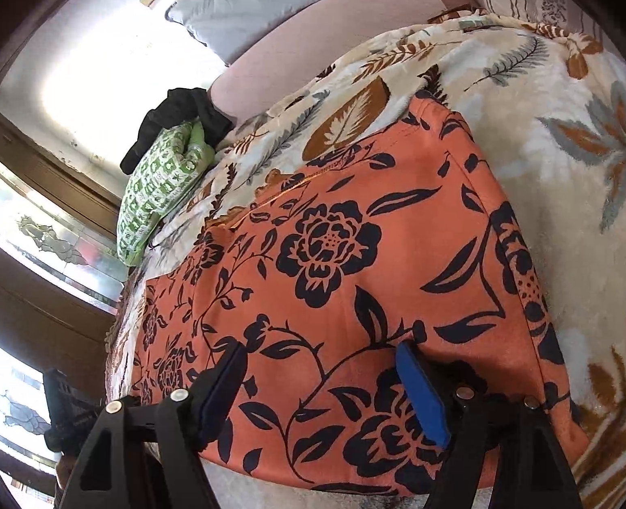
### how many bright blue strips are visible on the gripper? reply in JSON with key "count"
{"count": 1}

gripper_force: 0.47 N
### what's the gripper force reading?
0.47 N

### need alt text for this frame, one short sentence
An orange fabric with dark floral print lies on a leaf-patterned bedspread in front of a gripper.

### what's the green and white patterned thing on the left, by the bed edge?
a pillow or cushion

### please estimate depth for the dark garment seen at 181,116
approximately 596 mm

